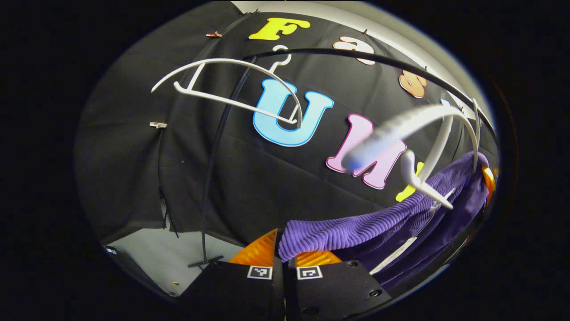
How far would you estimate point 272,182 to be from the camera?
624mm

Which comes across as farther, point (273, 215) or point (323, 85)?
point (273, 215)

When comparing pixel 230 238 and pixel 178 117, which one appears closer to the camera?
pixel 178 117

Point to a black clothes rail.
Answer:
(356, 54)

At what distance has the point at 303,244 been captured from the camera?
96 mm

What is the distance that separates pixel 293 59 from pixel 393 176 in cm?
79.2

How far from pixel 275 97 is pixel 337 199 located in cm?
59.8

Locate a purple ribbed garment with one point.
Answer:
[356, 229]

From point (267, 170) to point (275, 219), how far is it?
285 millimetres

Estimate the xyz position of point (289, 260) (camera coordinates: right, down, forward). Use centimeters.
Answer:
(0.3, 8.1, 8.2)

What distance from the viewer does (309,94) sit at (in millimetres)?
556

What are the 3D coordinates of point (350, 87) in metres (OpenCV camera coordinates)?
(0.293, -0.390, 0.510)

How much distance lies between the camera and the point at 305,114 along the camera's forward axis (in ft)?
1.91

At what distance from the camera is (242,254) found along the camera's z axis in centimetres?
8.4

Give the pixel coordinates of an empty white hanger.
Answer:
(231,84)

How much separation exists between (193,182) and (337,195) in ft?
2.59

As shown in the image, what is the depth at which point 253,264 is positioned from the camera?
72 mm

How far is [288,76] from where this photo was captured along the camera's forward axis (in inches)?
21.14

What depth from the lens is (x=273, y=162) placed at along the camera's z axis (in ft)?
2.01
